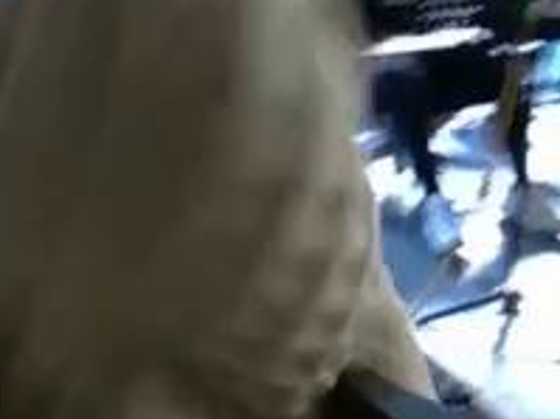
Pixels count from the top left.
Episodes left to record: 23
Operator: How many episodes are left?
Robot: There are 23 episodes left to record.
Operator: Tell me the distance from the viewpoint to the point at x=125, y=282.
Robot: approximately 0.094 m
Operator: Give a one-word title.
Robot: Blur
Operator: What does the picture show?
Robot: A blurry close view of tan, wrinkled fabric fills the left side, with a person's legs and a brightly lit floor in the background at right.
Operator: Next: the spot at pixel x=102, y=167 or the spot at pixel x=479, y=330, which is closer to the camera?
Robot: the spot at pixel x=102, y=167
